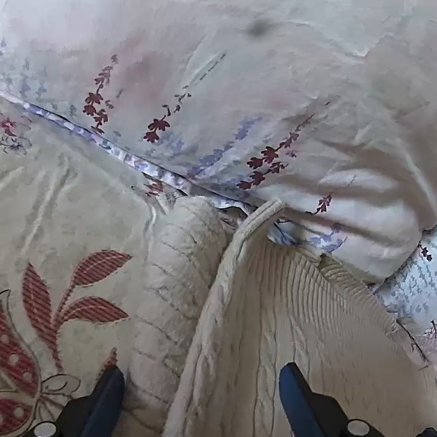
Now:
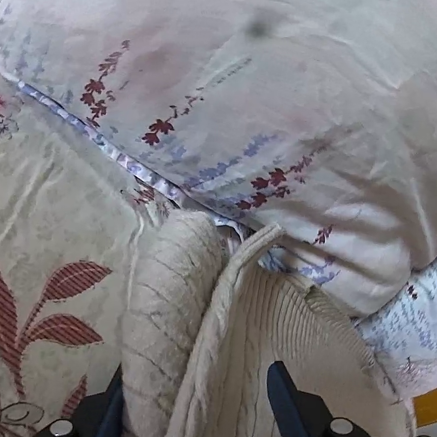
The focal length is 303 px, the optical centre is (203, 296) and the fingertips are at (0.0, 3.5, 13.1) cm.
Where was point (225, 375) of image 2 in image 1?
[239, 336]
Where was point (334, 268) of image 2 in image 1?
[341, 235]
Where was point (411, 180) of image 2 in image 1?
[397, 140]
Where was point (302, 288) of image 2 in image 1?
[313, 257]
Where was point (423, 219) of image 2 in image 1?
[418, 177]
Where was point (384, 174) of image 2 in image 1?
[369, 138]
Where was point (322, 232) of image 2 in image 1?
[323, 200]
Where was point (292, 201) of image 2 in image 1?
[288, 175]
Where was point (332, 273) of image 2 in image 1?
[339, 240]
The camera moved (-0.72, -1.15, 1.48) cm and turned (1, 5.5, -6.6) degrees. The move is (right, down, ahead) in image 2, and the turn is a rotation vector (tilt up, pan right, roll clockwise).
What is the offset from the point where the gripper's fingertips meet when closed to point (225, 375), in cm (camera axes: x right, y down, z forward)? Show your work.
Match in image 1: (239, 336)
Lens distortion: small
Corrected for the turn = (239, 336) rotated by (-1, -5.5, 6.6) degrees = (205, 343)
Parallax in y = 343 - 375 = -32 px
Pixels from centre = 343 - 296 = 47 px
Depth = (focal length * move down - pixels from centre * move ahead) / parallax = (303 * (-1.15) - 47 * 1.48) / (-32) = (-348.45 - 69.56) / (-32) = -418.01 / (-32) = 13.1 cm
Right of the camera = (x - centre x) * depth / focal length = (225 - 203) * 13.1 / 303 = 1.0 cm
Down from the camera = (y - centre y) * depth / focal length = (375 - 296) * 13.1 / 303 = 3.4 cm
Offset = (right, down, depth) - fingertips = (1.0, 3.4, 13.1) - (0.0, 3.5, 13.1) = (1.0, -0.1, 0.0) cm
Would closing now pinch that exact spot? yes
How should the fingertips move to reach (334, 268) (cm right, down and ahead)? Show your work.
Match in image 1: (341, 235)
Lens distortion: too large to triangulate
Depth by eye: about 21.2 cm
Right of the camera: about 9.8 cm
Down from the camera: about -2.1 cm
Offset = (right, down, depth) - fingertips = (9.8, -2.1, 21.2) - (0.0, 3.5, 13.1) = (9.8, -5.6, 8.1) cm
Would closing now pinch that exact spot? no
